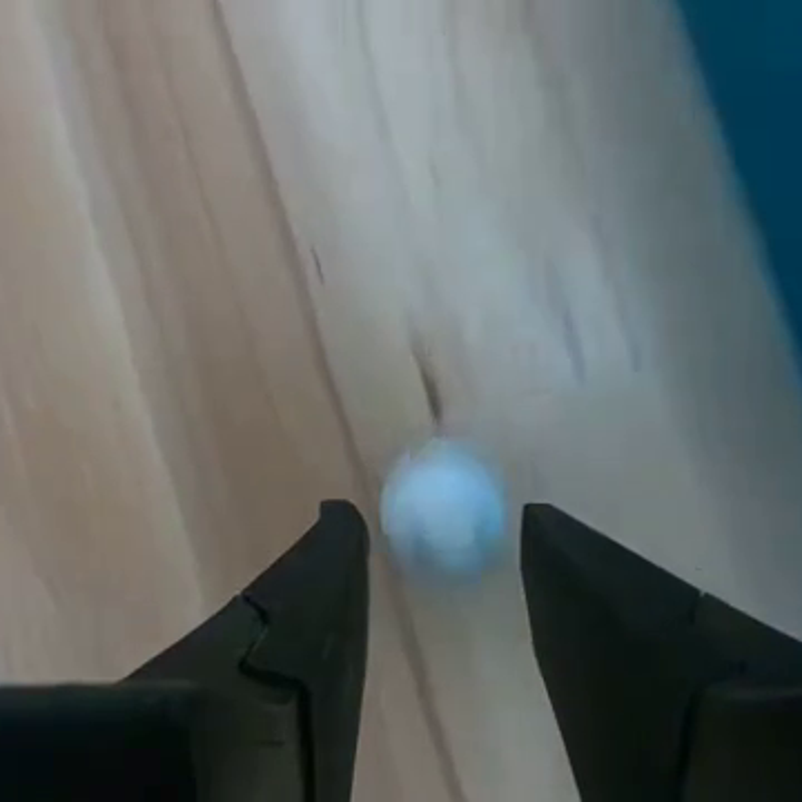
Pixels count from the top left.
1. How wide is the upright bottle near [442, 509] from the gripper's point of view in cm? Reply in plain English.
The upright bottle near [442, 509] is roughly 2.1 centimetres across.
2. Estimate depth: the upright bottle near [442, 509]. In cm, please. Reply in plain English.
The distance from the camera to the upright bottle near [442, 509] is 12.3 centimetres.
